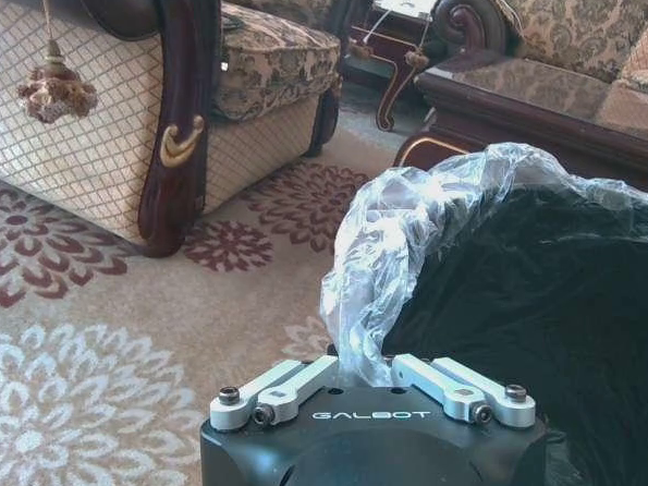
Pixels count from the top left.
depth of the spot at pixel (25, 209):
992mm
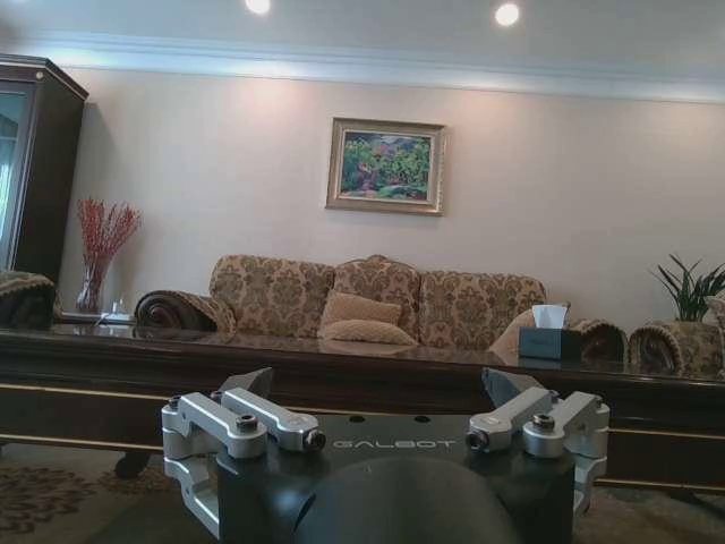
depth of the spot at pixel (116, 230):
2945mm
